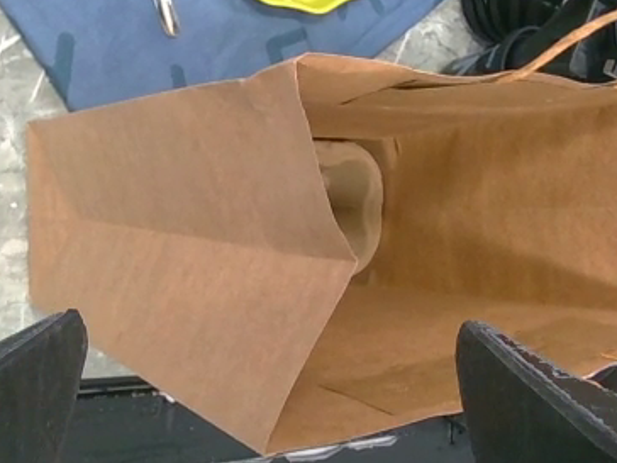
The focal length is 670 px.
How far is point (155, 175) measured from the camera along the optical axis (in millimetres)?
274

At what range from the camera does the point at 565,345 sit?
0.299m

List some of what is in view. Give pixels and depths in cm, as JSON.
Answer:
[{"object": "bag", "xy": [433, 246], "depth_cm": 48.0}]

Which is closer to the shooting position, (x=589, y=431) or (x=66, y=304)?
(x=589, y=431)

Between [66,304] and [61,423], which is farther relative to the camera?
[66,304]

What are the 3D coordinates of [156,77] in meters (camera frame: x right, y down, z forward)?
(-0.108, -0.109, 0.472)

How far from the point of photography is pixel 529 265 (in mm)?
406

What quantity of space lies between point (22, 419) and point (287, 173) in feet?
0.353

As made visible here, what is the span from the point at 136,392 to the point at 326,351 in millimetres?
237

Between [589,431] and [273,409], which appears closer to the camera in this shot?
[589,431]

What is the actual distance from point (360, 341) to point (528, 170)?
16.7cm

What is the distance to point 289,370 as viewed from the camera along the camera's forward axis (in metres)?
0.191

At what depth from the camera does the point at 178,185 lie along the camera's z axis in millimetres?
259

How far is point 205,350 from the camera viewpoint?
229 millimetres

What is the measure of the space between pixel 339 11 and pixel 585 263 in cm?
30.7

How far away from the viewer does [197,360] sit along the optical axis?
0.232 meters

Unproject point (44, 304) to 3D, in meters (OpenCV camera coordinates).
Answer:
(-0.165, 0.046, 0.409)

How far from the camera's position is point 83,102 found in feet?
1.453
